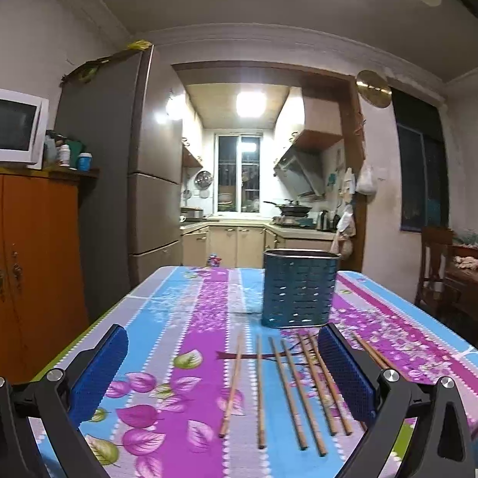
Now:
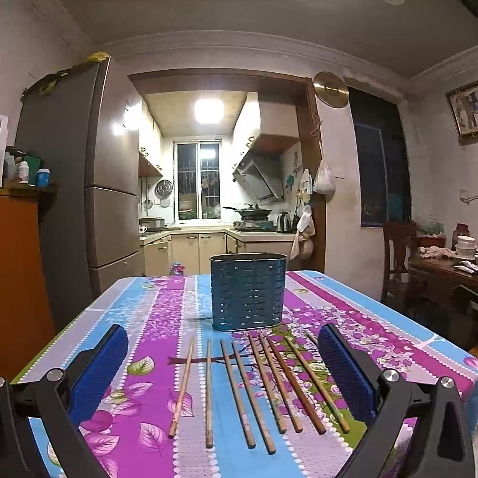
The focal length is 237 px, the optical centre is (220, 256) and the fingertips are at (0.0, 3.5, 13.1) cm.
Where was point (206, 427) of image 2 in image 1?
[259, 427]
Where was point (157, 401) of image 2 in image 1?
[206, 397]
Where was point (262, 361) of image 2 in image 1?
[312, 361]
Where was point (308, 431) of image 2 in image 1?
[357, 434]
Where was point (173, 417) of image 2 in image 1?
[224, 415]
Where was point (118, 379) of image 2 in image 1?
[162, 371]
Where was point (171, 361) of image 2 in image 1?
[220, 356]
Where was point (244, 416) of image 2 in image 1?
[297, 417]
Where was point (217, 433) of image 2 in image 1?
[269, 434]
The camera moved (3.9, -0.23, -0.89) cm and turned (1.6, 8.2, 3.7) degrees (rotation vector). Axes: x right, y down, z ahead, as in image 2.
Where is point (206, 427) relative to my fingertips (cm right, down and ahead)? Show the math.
In image 1: (259, 427)
Lens distortion: too large to triangulate
Depth by eye ≈ 20.7 cm
Right of the camera ≈ -1.5 cm
Down from the camera ≈ 18.6 cm
From the fingertips = (right, down, depth) − fingertips = (-1.5, 18.6, 20.7) − (0.0, 3.5, 13.1) = (-1.5, 15.1, 7.6) cm
If I closed now, would that point be between the fingertips? no
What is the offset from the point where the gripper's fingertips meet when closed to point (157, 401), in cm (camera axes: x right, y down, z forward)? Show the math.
In image 1: (206, 397)
Lens distortion: too large to triangulate
Depth by eye ≈ 25.1 cm
Right of the camera ≈ -8.0 cm
Down from the camera ≈ 18.4 cm
From the fingertips = (right, down, depth) − fingertips = (-8.0, 18.4, 25.1) − (0.0, 3.5, 13.1) = (-8.0, 14.9, 12.0) cm
If I closed now, would that point be between the fingertips? no
